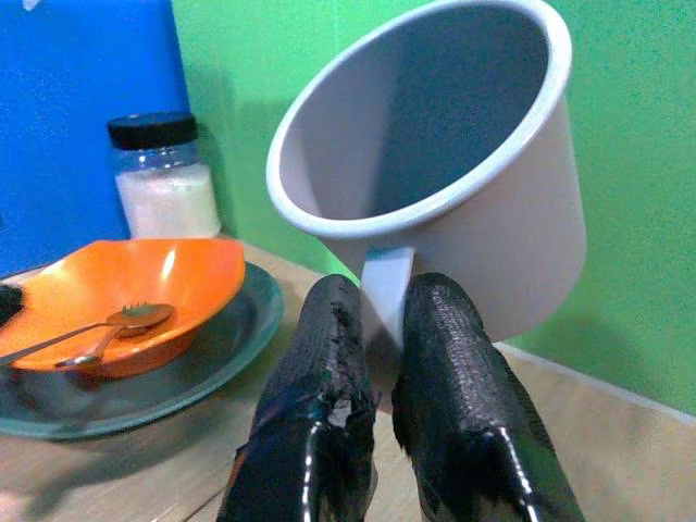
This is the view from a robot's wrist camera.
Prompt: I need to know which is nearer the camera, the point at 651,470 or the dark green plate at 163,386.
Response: the point at 651,470

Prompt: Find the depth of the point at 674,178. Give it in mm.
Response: 239 mm

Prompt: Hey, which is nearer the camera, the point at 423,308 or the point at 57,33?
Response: the point at 423,308

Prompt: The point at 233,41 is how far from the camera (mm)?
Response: 448 mm

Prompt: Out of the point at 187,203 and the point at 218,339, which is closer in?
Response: the point at 218,339

